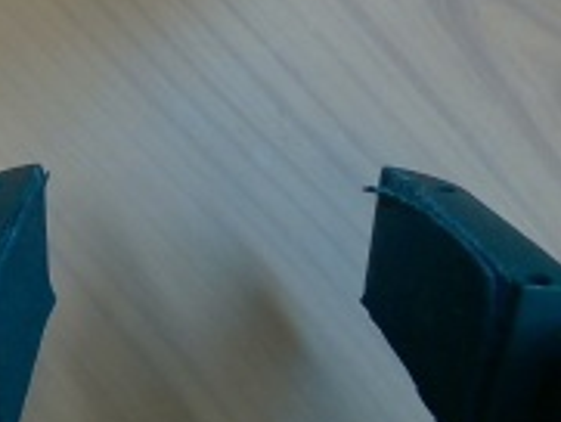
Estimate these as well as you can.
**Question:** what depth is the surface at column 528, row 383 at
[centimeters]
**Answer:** Around 8 centimeters

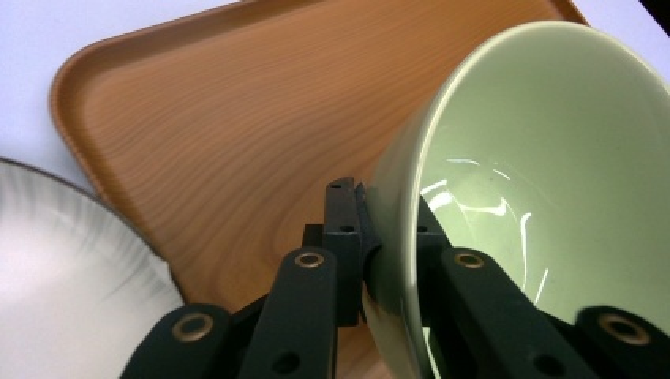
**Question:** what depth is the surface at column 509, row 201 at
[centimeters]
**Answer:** Around 18 centimeters

